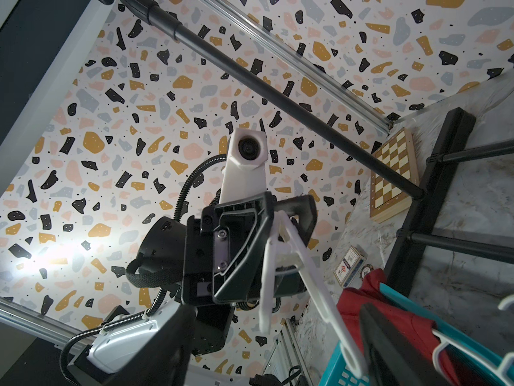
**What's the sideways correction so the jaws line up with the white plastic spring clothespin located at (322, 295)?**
2 cm to the right

